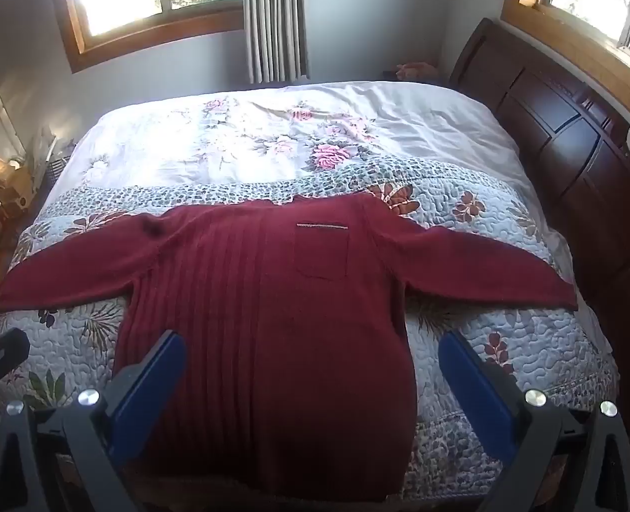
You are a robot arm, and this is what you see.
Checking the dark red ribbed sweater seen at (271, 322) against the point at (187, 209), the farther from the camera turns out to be the point at (187, 209).
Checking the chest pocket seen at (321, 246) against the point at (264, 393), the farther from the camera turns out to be the chest pocket seen at (321, 246).
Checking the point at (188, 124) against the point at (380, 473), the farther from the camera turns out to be the point at (188, 124).
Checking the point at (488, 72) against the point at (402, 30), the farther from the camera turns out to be the point at (402, 30).
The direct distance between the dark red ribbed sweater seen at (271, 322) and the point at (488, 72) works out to 146.1cm.
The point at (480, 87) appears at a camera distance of 115.3cm.
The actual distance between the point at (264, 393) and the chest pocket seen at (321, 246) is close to 24.0cm.
